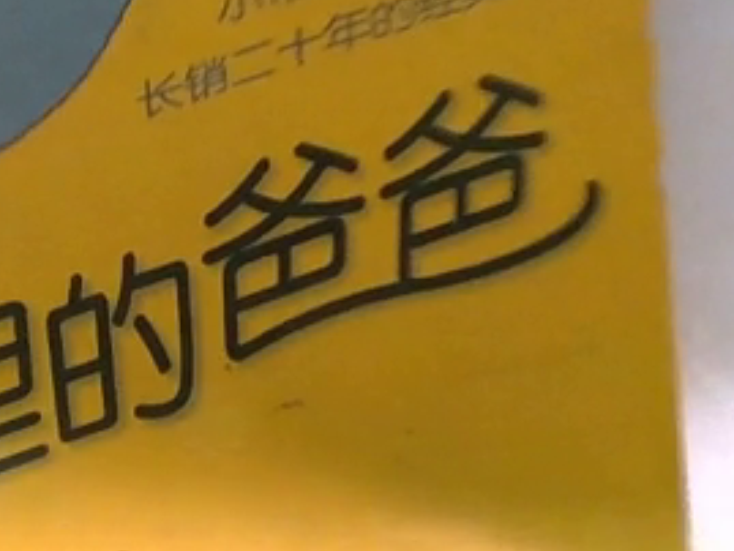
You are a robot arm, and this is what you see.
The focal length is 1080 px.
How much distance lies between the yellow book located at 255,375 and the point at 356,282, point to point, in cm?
Estimated: 1.2 centimetres.
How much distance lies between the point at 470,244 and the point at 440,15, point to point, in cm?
Estimated: 2.0 centimetres.
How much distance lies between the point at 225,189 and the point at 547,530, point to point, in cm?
Estimated: 4.6 centimetres.
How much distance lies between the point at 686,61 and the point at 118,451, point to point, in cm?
Estimated: 6.8 centimetres.
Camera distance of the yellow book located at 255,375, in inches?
Depth: 3.8 inches.
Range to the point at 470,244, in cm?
It's 9.6 centimetres away.
